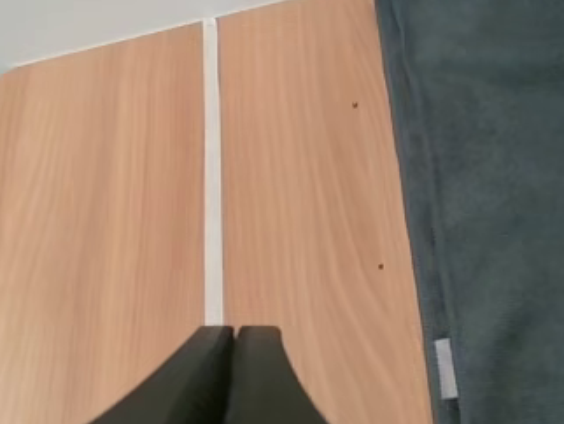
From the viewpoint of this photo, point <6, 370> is 44.2 centimetres away.
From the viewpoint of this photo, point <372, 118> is 45.4 centimetres away.
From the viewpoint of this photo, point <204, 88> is 50.8 centimetres away.
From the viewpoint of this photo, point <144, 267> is 44.9 centimetres away.
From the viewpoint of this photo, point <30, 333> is 45.0 centimetres away.
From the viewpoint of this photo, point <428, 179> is 41.9 centimetres away.
